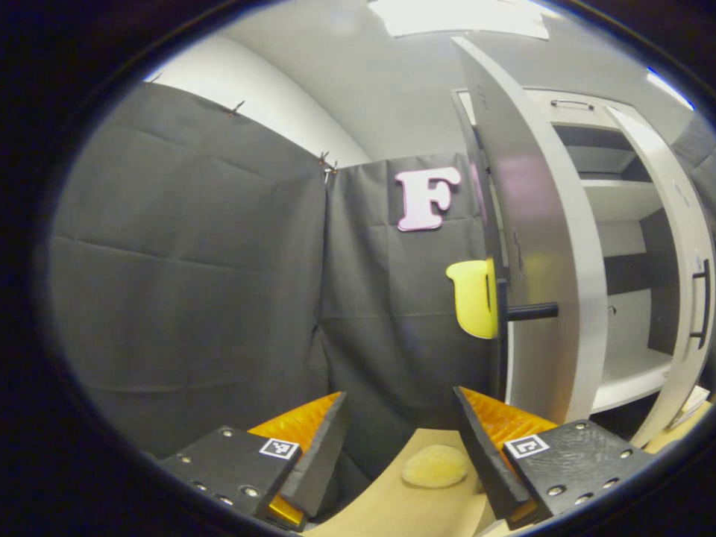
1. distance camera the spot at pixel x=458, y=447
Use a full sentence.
The spot at pixel x=458, y=447 appears at a camera distance of 0.576 metres.
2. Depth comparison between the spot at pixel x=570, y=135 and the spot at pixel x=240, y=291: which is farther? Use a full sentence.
Of the spot at pixel x=570, y=135 and the spot at pixel x=240, y=291, the one farther from the camera is the spot at pixel x=240, y=291.
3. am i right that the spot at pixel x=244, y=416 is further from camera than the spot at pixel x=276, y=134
No.
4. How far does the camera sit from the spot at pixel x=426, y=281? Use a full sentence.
Along the camera's viewing axis, the spot at pixel x=426, y=281 is 0.844 metres out.
